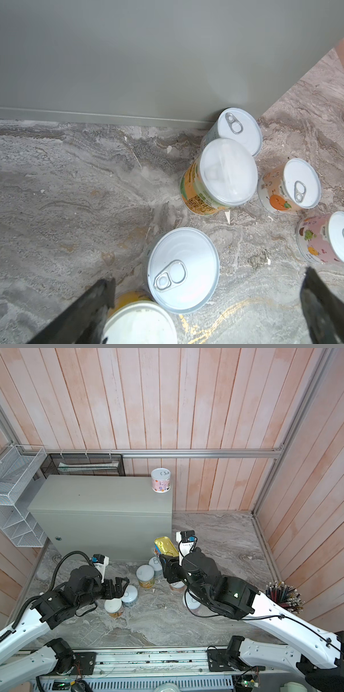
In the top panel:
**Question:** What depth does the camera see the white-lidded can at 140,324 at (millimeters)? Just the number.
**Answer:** 159

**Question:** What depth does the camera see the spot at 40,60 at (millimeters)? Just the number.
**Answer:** 194

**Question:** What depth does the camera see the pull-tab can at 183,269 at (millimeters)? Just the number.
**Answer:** 193

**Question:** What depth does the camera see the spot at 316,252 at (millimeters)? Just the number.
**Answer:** 269

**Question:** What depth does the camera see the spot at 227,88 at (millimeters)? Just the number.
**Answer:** 240

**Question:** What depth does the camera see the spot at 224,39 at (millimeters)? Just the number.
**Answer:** 178

